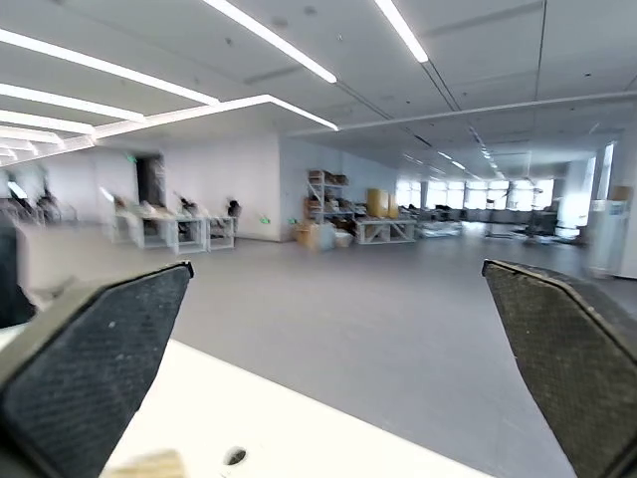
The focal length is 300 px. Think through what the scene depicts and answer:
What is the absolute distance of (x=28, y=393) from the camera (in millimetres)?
46

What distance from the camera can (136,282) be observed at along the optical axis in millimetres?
71

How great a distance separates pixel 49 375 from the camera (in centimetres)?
4.9

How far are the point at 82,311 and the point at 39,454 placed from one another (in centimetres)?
2.3

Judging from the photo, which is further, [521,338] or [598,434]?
[521,338]

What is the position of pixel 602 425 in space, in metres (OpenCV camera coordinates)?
(0.049, 0.031, 0.054)

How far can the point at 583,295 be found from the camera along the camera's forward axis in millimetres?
63

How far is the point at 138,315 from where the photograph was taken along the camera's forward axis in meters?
0.072

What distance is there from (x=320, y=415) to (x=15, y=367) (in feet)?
1.549

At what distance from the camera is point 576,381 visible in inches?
2.40

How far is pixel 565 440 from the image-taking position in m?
0.063

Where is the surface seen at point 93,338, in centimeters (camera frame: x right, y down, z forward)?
(-4.6, 1.7, 5.8)

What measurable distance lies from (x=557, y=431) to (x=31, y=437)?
98 mm

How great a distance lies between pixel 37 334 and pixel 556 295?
0.331 ft

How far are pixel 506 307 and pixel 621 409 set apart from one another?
0.116 ft

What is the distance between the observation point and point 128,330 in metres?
0.068

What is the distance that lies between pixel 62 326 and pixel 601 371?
0.320ft

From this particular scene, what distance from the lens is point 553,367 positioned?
0.067 meters

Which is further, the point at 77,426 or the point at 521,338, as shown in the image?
the point at 521,338

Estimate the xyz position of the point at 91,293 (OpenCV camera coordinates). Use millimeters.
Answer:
(-49, 8, 61)
